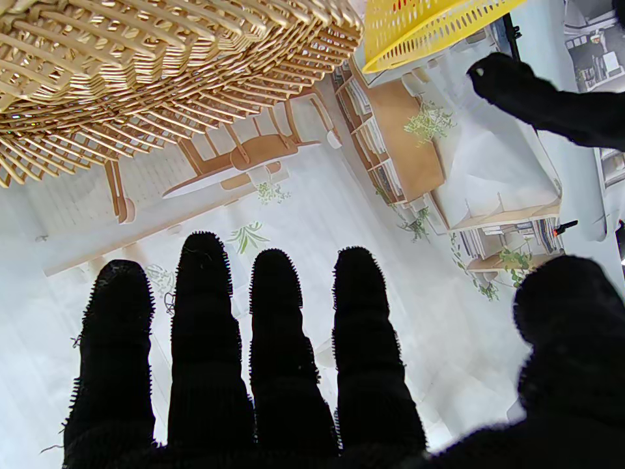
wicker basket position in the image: (109, 84)
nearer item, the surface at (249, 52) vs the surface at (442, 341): the surface at (249, 52)
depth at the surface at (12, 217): 549 mm
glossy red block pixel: no glossy red block in view
